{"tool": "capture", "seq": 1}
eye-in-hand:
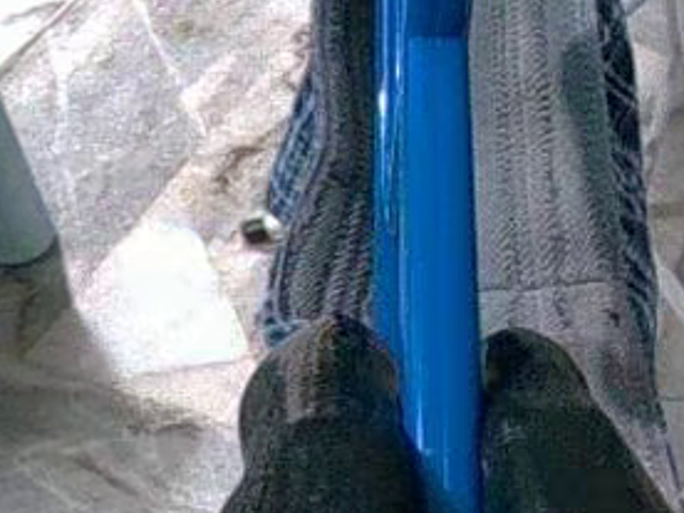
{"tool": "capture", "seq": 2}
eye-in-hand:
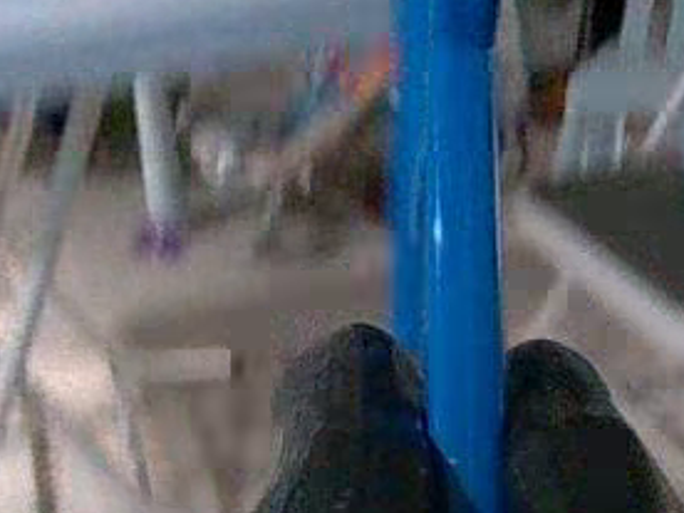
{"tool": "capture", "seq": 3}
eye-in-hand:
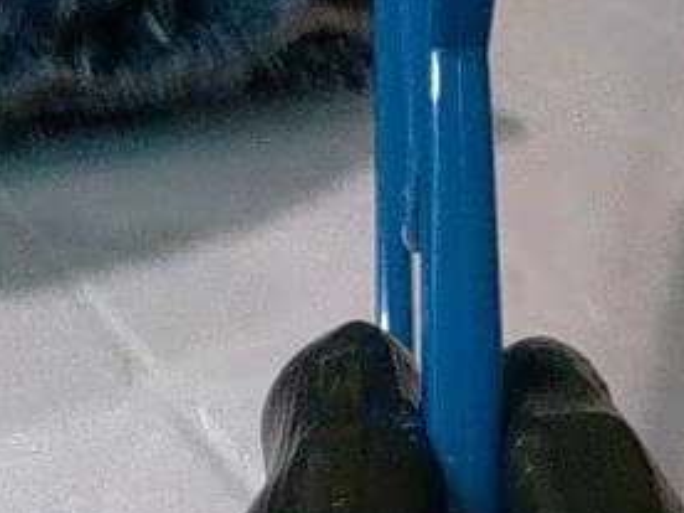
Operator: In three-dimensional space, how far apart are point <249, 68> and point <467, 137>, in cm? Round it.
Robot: 21cm
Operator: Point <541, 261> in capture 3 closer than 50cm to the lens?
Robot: Yes
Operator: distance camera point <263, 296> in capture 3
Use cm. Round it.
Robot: 22cm
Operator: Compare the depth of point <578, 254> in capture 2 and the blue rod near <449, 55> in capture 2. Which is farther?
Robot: Point <578, 254> in capture 2
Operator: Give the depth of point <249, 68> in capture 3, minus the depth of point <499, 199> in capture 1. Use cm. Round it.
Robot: 16cm
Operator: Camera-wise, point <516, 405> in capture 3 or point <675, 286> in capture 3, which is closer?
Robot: Point <516, 405> in capture 3
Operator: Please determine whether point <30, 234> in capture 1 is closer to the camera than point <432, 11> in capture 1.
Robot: No
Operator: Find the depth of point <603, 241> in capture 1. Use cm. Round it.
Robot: 14cm
